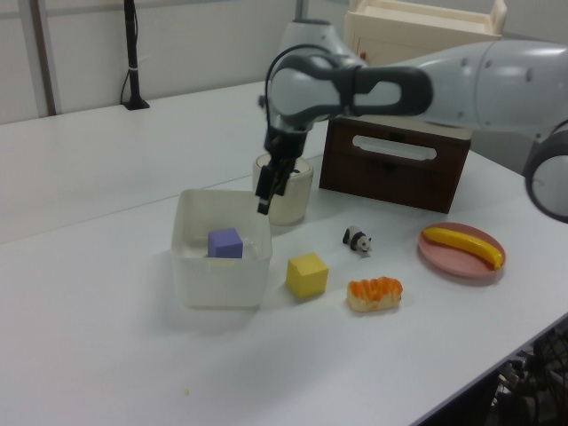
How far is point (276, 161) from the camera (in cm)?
97.1
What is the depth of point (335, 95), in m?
0.741
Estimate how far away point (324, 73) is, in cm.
74.7
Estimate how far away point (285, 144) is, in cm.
95.2
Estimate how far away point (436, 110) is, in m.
0.688
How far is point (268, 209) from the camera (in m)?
1.007
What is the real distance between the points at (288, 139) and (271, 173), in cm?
6.7
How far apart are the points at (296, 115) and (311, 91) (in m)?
0.047
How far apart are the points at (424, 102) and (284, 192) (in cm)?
45.3
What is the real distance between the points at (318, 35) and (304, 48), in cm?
2.8
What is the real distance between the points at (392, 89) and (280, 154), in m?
0.313
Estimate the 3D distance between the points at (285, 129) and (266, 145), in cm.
5.2
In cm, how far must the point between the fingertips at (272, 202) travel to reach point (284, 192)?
4.5
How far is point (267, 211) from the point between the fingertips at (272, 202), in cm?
5.0
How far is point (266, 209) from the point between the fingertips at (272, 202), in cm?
5.2
